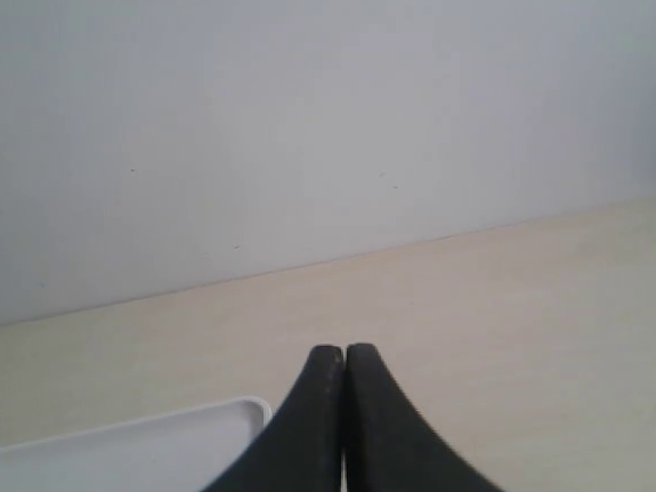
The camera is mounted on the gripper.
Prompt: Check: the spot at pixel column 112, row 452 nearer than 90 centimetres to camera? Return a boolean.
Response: True

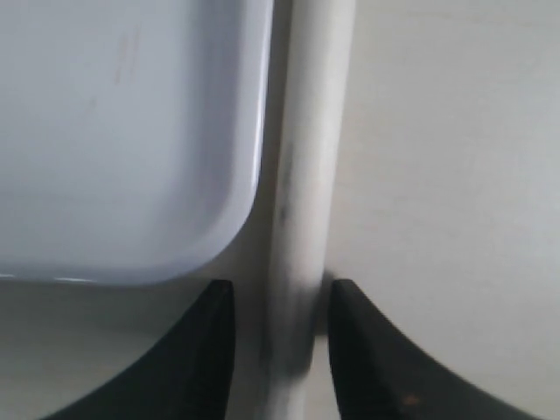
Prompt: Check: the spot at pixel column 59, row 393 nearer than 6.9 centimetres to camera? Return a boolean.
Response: False

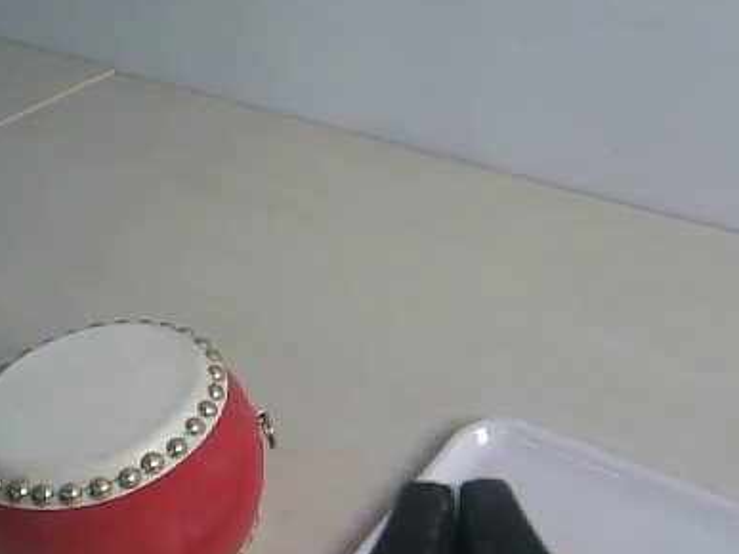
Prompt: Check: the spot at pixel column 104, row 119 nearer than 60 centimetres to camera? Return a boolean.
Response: False

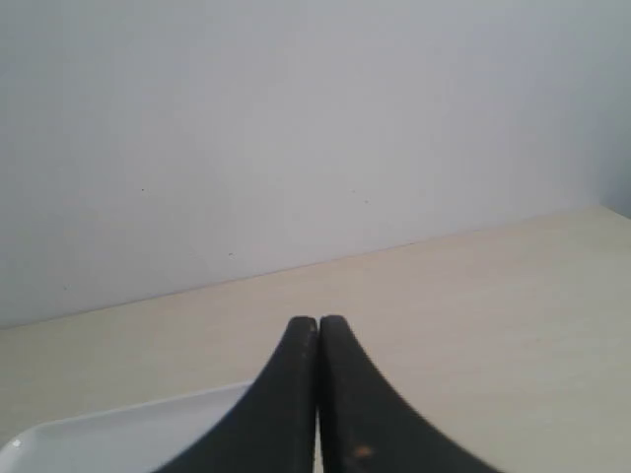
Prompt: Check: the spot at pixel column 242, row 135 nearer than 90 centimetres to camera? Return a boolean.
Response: True

